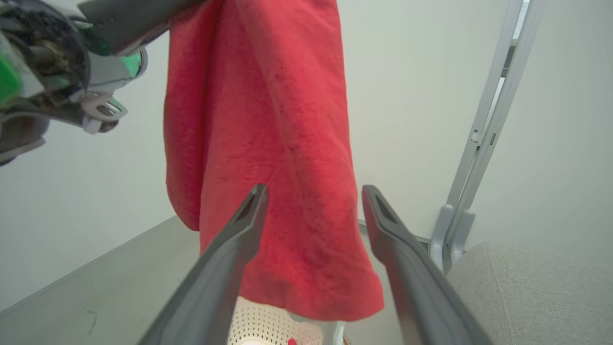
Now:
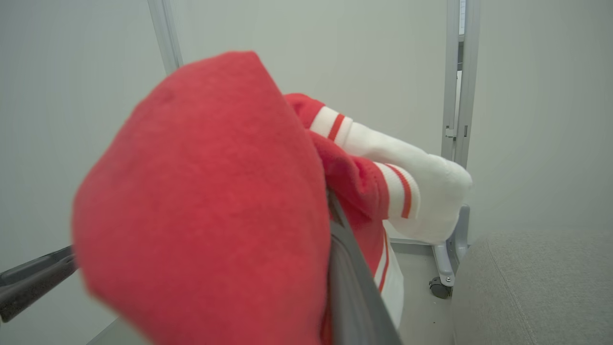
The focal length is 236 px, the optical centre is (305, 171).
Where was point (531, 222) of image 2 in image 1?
[531, 242]
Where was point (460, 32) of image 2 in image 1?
[514, 37]
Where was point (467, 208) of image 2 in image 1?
[472, 215]
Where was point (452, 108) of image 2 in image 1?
[485, 113]
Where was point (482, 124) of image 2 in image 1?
[510, 136]
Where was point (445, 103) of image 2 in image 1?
[479, 107]
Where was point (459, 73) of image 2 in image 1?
[501, 79]
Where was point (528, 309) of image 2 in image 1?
[514, 315]
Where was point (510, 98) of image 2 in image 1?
[547, 116]
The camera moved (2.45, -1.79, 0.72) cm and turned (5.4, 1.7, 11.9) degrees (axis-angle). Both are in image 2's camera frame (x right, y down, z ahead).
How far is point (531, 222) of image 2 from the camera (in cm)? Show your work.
In image 1: (531, 242)
Lens distortion: too large to triangulate
Depth by eye ≈ 71.6 cm
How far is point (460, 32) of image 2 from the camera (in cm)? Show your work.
In image 1: (514, 37)
Lens distortion: too large to triangulate
Depth by eye ≈ 64.3 cm
